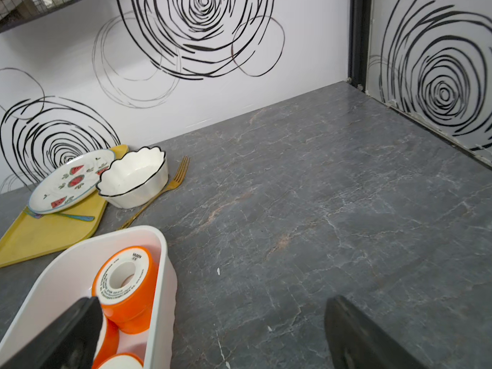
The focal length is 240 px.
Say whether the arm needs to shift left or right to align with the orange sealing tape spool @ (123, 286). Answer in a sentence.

Relative to my fingers, the orange sealing tape spool @ (123, 286) is on my left.

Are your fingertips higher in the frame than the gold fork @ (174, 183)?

No.

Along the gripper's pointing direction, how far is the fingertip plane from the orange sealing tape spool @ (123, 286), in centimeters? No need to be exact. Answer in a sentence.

The orange sealing tape spool @ (123, 286) lies ahead of the gripper tips, along the gripper axis, by 12 centimeters.

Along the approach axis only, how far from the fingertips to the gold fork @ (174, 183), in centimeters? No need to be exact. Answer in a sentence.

The remaining forward travel before the fingers are even with the gold fork @ (174, 183) is 33 centimeters.

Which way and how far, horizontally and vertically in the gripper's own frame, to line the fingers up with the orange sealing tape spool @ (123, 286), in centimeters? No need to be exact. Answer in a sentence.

To line the gripper up with the orange sealing tape spool @ (123, 286) in its own frame, it should move 10 centimeters left and 14 centimeters down.

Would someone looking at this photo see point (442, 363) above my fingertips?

No.

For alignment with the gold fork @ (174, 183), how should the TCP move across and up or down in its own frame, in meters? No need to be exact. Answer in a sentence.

To center the gold fork @ (174, 183) on the tool axis, the gripper moves 0.07 meters left and 0.14 meters down.

